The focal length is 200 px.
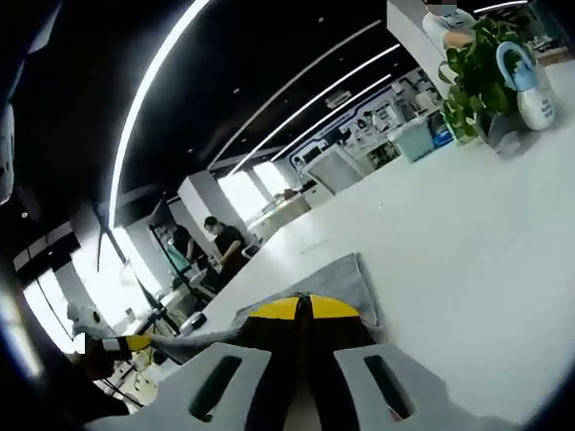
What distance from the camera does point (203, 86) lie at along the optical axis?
2198 millimetres

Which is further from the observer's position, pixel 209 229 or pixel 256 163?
pixel 256 163

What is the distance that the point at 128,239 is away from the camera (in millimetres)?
3548

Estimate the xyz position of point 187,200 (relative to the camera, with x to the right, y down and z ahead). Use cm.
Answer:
(-245.3, -33.5, 449.2)

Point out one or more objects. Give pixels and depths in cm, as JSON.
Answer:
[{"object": "towel", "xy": [339, 281], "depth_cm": 34.1}]

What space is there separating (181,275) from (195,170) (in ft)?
10.89

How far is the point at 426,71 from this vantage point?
2208 mm

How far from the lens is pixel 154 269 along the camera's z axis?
12.280ft

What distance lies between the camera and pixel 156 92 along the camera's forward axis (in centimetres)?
174.4

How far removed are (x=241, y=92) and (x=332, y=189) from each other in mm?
2561

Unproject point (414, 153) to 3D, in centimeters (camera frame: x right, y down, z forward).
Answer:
(49.7, -23.8, 65.2)

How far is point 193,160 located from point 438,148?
4.35 meters

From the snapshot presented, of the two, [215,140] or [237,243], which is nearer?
[237,243]

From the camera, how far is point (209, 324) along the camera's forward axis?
53.5 centimetres

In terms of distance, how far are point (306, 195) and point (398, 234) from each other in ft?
8.88

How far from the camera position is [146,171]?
117.80 inches

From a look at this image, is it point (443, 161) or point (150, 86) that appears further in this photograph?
point (150, 86)

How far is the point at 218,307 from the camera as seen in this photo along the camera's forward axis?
2.100 feet
